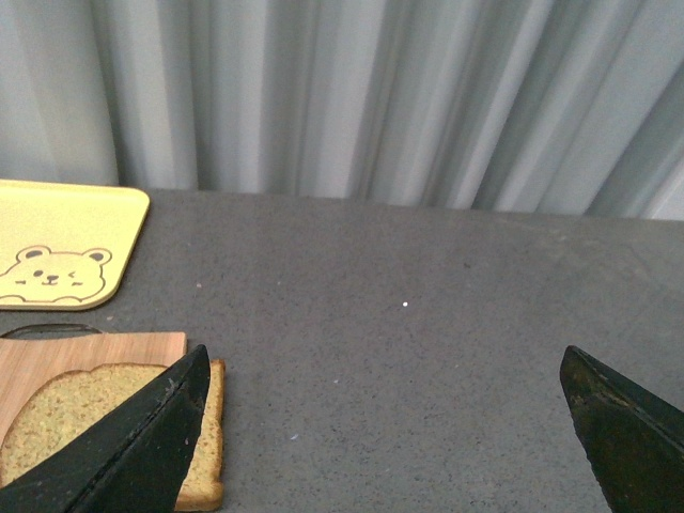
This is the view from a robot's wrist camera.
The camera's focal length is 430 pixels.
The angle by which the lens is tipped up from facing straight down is 54°.
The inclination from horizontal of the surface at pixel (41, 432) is 3°.
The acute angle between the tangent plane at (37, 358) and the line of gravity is 89°.
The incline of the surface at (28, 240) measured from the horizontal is 0°.
